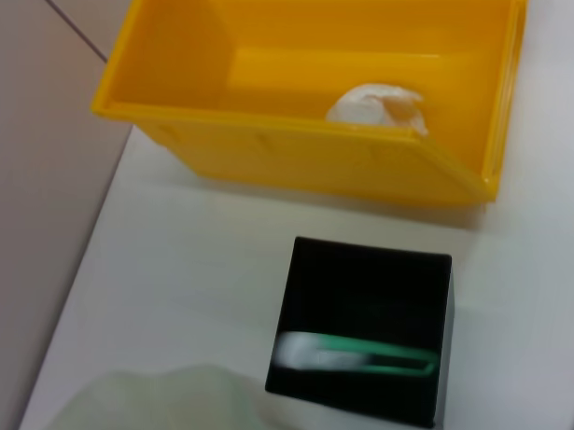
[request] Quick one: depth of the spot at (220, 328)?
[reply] About 38 cm.
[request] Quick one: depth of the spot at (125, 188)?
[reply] About 44 cm.
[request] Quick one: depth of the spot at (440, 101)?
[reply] About 39 cm.
